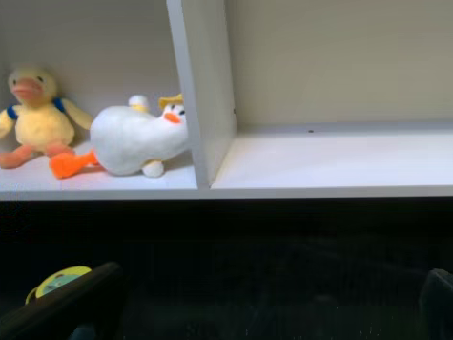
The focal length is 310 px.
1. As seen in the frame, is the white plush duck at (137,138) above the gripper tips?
yes
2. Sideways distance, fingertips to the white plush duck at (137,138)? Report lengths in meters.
0.144m to the left
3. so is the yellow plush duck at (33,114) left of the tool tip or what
yes
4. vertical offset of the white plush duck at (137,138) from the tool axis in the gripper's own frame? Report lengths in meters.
0.046m down
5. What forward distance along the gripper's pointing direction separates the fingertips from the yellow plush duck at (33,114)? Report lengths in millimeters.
about 307mm
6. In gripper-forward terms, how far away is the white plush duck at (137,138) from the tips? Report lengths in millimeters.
about 224mm
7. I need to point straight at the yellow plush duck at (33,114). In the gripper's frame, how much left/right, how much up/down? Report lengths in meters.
0.313m to the left and 0.046m down
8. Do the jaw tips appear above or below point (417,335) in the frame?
above
